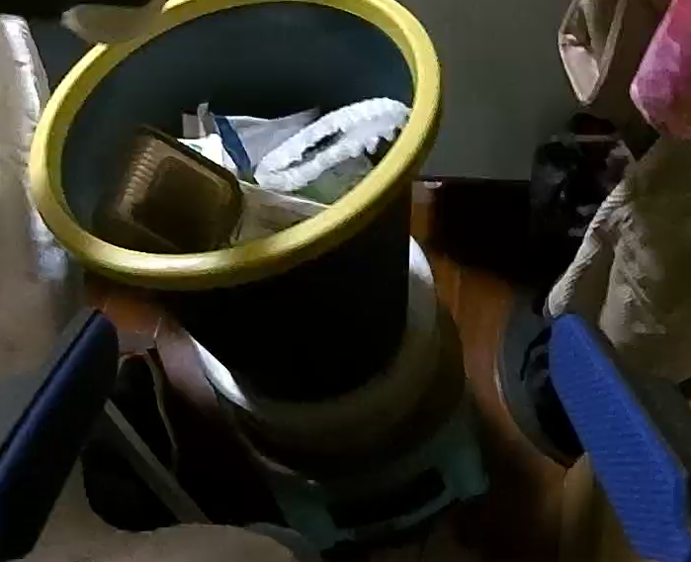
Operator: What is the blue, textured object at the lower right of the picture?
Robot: A gripper finger
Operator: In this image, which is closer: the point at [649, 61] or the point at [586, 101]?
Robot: The point at [649, 61]
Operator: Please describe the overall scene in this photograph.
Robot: A dark, round bin with a yellow rim holds discarded items, including a brown plastic tray and white packaging. It stands on top of other objects above a reddish-brown wooden floor, with fabric items hanging at the right. Two blue gripper fingers extend into view from the lower left and lower right.
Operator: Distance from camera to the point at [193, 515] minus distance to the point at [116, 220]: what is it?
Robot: ~12.3 inches
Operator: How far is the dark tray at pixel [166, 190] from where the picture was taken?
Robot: ~12.8 inches
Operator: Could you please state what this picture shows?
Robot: The picture shows a dimly lit view of a yellow-rimmed bin containing discarded packaging, seen between two blue gripper fingers.
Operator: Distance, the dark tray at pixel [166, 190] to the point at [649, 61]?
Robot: ~10.1 inches
